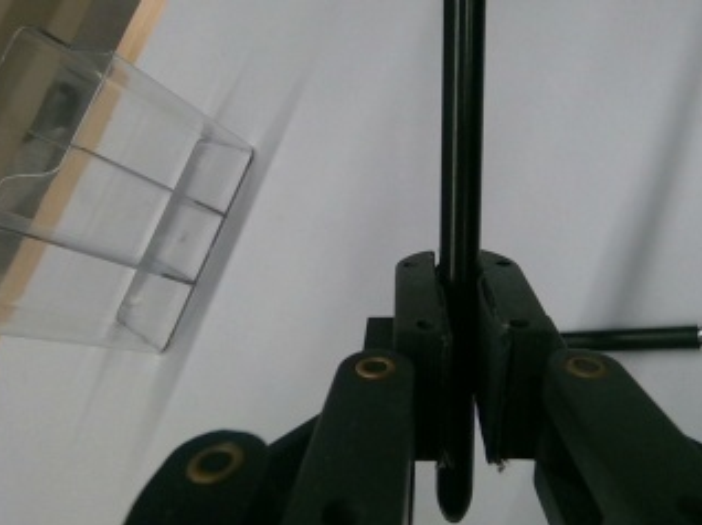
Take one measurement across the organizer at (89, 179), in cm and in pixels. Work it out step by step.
Physical size ≈ 12.4 cm
Edges: (18, 335), (138, 72)
Size in pixels = √((138 - 18)² + (335 - 72)²) = 289 px
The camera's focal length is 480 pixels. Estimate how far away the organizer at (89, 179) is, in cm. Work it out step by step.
Depth = focal length · physical size / size in pixels = 480 · 12.4 / 289 = 20.6 cm
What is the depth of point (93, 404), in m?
0.279
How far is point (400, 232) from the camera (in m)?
0.212
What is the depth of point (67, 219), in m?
0.202
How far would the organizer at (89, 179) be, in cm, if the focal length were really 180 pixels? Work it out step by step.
Depth = focal length · physical size / size in pixels = 180 · 12.4 / 289 = 7.7 cm
